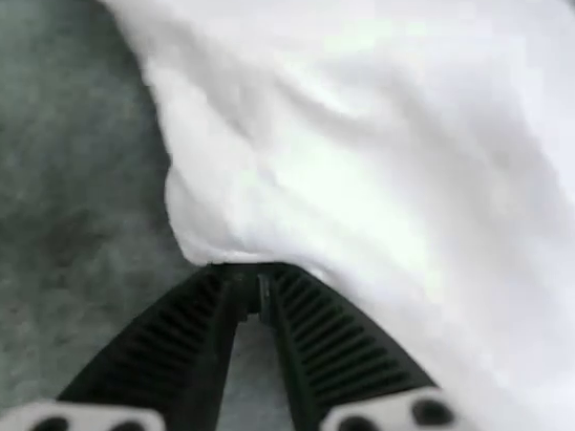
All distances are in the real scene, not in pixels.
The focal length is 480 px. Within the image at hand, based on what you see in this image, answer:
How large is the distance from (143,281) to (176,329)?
0.037 metres

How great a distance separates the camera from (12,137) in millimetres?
114

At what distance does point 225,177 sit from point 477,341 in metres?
0.086

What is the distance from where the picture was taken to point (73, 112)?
11.2 cm

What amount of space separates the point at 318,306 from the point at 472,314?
52mm

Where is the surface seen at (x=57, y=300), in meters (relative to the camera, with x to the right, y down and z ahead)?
(-0.065, 0.024, 0.136)

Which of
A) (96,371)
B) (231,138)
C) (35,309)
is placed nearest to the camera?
(96,371)

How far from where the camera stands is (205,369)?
94 millimetres

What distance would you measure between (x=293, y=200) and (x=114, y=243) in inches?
1.98

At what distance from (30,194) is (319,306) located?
3.06 inches

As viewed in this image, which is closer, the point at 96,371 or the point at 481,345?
the point at 96,371

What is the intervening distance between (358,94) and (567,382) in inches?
4.16

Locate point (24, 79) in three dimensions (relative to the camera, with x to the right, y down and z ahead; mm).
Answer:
(-60, -31, 108)

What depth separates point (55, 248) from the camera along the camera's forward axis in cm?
12.8

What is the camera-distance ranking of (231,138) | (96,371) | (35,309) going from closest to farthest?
(96,371) → (231,138) → (35,309)

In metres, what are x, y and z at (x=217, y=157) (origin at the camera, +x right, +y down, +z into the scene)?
(-0.016, -0.014, 0.111)

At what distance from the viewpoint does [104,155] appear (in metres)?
0.117

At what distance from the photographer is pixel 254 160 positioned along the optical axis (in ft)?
0.370

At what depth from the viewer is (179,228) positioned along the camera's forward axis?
0.391 feet

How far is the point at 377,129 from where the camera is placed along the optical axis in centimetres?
11.1

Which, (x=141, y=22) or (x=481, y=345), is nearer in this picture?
(x=141, y=22)

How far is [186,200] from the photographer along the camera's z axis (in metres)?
0.114

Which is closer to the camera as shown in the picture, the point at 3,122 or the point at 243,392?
the point at 3,122
